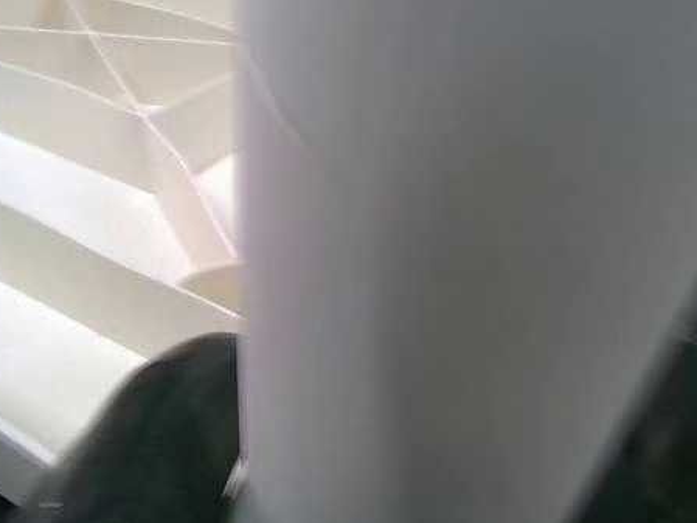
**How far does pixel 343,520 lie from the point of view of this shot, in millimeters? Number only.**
58

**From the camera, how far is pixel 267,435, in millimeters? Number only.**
64

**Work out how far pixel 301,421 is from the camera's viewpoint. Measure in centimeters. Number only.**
6.0

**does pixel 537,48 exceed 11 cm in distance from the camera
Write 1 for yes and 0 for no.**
0

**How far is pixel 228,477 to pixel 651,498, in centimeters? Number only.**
4.7

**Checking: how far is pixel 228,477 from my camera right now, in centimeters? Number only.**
6.9

